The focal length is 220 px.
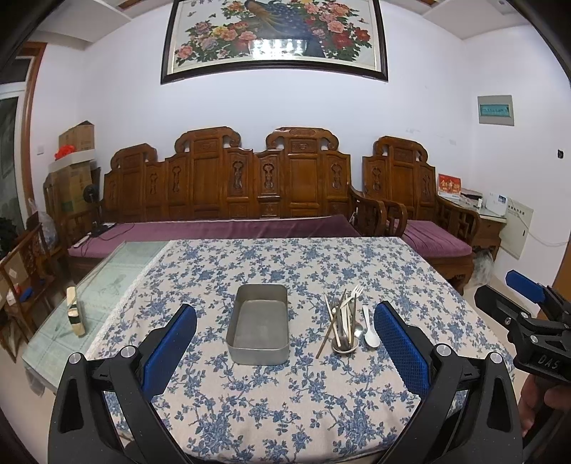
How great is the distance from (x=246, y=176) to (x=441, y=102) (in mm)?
1861

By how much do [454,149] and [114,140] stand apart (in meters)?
3.085

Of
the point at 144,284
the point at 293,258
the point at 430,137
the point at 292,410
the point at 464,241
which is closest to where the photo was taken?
the point at 292,410

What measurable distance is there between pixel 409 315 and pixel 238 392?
453mm

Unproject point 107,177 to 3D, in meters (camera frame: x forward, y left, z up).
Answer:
(1.420, 1.592, 0.582)

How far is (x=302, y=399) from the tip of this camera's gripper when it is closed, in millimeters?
301

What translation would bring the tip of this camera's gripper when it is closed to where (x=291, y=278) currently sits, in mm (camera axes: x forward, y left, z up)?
(534, -19, -75)

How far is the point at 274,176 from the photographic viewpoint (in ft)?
4.916

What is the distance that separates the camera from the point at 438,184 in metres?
1.514

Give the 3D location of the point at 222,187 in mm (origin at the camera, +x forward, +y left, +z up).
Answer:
(1497, 452, 400)

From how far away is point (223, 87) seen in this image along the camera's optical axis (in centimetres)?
128.3

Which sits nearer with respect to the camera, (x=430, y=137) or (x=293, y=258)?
(x=293, y=258)

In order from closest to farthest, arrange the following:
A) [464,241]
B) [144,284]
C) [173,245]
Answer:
[144,284], [173,245], [464,241]

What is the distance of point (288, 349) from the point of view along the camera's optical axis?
1.278ft

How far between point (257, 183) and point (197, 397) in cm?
139.1

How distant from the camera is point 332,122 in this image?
1415 mm

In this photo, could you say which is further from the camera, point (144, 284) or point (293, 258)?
point (293, 258)

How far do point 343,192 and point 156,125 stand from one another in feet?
5.185

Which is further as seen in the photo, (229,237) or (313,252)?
(229,237)

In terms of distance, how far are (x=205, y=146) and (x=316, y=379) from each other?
158.1 centimetres

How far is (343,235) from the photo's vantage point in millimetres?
1244

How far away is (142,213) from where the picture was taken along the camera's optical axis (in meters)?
1.499

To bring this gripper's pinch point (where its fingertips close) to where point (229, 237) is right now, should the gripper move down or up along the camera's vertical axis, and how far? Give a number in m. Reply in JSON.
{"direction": "up", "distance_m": 0.063}

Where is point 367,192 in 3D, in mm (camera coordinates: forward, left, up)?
(1541, -616, 381)

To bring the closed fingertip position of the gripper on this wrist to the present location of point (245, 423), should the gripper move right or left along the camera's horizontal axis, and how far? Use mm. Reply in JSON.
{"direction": "left", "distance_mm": 65}

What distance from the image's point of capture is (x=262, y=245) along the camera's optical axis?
2.871 ft

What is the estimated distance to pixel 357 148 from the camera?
149.0cm
